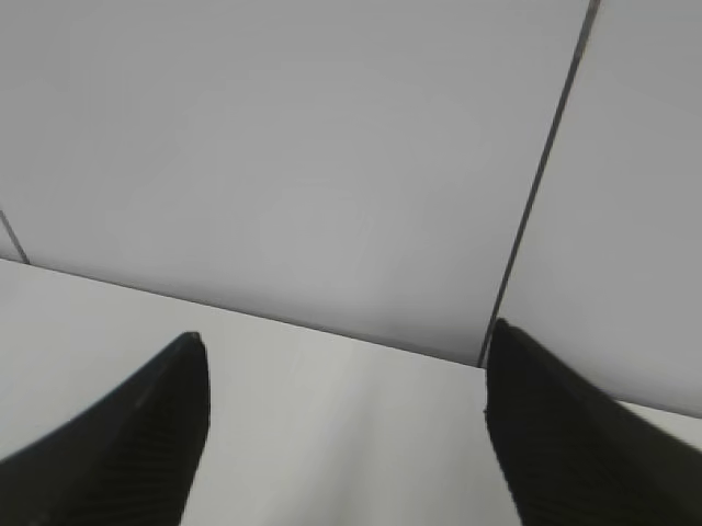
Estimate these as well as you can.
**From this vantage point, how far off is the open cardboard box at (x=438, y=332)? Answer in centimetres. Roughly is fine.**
I can't tell, because I don't see any open cardboard box.

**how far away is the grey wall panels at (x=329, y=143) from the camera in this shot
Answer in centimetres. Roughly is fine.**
The grey wall panels at (x=329, y=143) sits about 33 centimeters away.

